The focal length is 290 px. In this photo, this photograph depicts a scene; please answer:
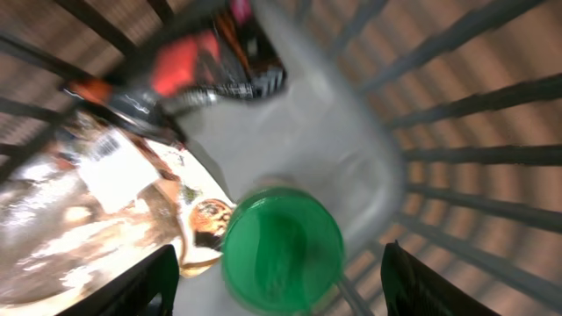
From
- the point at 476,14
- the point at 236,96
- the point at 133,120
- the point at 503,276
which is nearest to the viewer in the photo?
the point at 476,14

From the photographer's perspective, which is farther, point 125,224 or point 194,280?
point 194,280

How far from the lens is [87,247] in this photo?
193mm

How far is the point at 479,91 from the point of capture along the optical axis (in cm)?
12.9

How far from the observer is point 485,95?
0.128 m

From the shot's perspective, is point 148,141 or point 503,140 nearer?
point 503,140

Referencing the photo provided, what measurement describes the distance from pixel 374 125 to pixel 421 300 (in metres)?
0.172

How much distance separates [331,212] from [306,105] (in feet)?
0.295

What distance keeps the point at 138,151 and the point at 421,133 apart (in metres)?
0.194

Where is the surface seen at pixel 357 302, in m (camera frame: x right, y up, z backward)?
(0.051, -0.097, -0.190)

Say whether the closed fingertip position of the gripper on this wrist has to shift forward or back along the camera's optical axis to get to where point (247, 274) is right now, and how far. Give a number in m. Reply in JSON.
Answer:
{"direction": "forward", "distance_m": 0.045}

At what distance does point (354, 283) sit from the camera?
0.207 metres

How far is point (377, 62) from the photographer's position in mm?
173

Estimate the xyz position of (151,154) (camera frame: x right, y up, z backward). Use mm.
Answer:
(-92, 3, -202)

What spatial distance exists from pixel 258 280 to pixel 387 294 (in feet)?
0.223

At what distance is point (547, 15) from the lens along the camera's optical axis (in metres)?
0.089

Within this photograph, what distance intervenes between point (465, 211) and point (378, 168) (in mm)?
74

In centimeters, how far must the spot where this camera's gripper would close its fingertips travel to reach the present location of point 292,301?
5.6

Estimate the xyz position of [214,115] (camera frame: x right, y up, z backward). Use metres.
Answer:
(-0.052, 0.034, -0.225)

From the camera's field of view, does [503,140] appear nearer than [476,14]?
No

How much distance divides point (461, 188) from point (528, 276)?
0.059 meters

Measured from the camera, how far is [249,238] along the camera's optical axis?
14.3 cm

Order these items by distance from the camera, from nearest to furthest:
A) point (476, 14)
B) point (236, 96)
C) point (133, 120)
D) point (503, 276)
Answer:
1. point (476, 14)
2. point (503, 276)
3. point (133, 120)
4. point (236, 96)

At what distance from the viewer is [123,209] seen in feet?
0.627

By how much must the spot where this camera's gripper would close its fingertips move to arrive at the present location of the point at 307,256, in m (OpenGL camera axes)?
(0.014, -0.015, -0.047)

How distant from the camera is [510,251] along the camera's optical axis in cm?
14.1

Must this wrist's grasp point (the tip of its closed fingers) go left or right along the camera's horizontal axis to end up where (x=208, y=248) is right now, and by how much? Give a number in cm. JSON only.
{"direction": "left", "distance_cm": 5.1}
